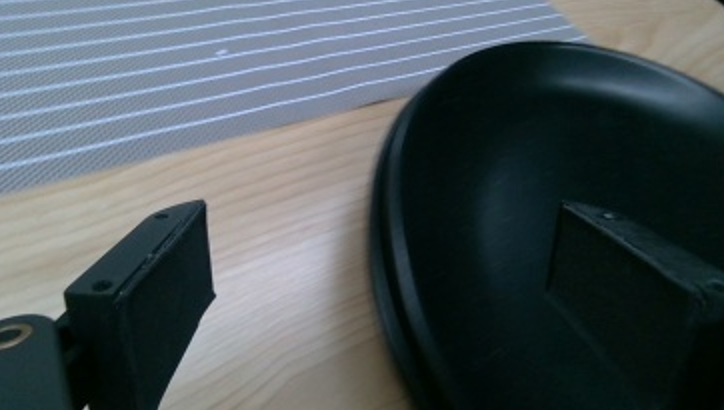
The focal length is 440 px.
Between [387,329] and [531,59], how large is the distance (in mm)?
146

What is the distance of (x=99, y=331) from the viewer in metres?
0.06

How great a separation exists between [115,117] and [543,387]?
198mm

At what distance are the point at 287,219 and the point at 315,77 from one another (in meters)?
0.09

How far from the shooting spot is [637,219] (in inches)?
8.05

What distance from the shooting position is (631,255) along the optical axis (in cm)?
7.5

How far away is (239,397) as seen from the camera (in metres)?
0.14

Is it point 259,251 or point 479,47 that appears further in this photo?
point 479,47

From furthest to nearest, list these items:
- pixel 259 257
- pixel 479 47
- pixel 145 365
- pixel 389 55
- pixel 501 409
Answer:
pixel 479 47 > pixel 389 55 > pixel 259 257 > pixel 501 409 > pixel 145 365

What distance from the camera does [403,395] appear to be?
0.496ft

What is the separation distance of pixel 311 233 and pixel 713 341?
0.13m

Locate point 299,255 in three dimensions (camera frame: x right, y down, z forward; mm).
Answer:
(-25, 19, 169)

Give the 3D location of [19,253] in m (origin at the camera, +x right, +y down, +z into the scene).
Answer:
(-0.118, 0.017, 0.143)

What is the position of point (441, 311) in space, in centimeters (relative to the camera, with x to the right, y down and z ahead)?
(2.7, 3.7, 15.3)

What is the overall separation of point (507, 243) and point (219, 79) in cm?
15.1

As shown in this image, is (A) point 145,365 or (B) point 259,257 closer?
(A) point 145,365

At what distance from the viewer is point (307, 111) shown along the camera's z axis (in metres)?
0.21

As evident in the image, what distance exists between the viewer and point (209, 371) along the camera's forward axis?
14.0cm

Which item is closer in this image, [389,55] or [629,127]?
[629,127]

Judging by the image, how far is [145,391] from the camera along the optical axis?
68 mm

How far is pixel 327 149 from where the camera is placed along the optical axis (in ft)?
0.66

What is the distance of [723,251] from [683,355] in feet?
0.57

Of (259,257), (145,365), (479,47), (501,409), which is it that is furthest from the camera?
(479,47)
